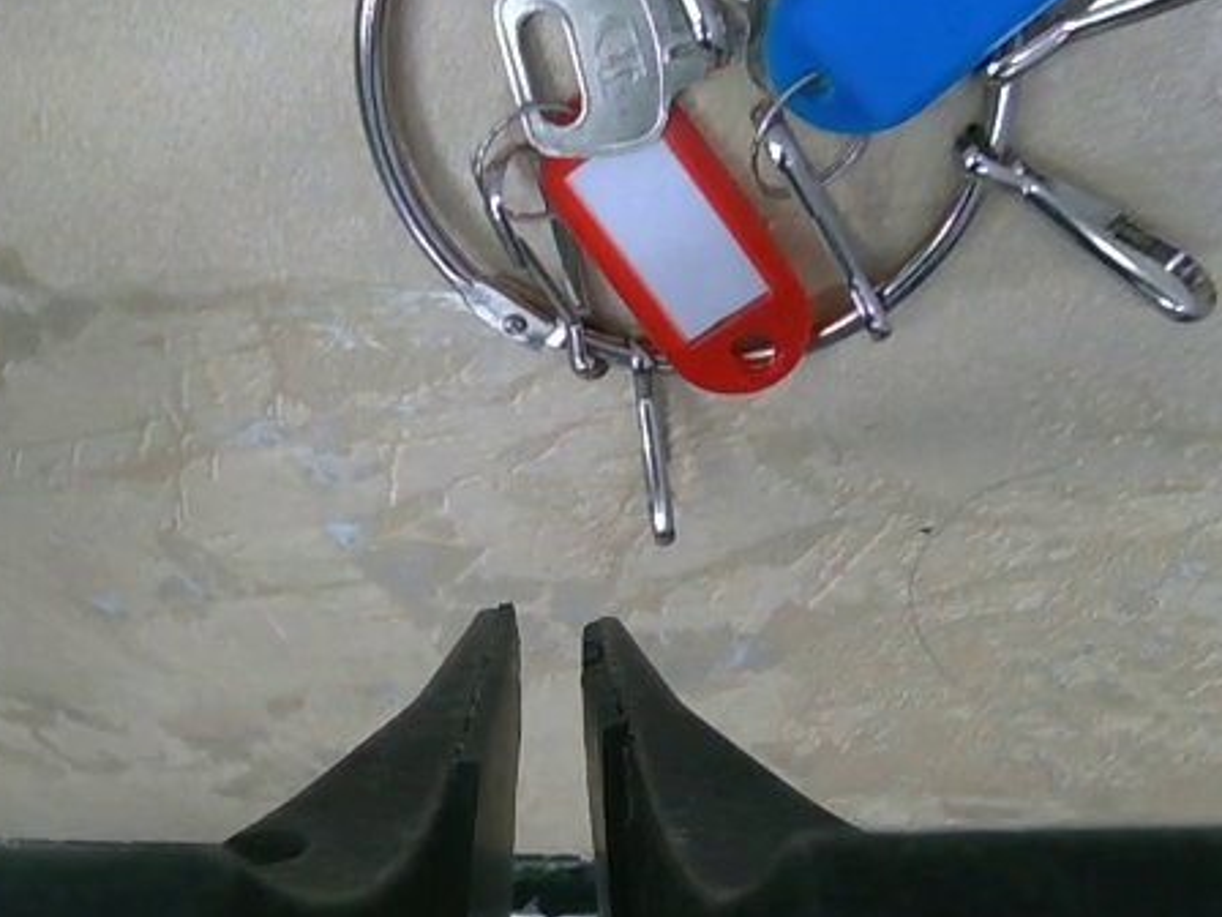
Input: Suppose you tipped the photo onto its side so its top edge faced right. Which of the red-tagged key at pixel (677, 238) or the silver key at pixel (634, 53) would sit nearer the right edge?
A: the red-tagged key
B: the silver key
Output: B
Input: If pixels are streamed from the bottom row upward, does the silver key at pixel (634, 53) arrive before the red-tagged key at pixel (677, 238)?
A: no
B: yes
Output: A
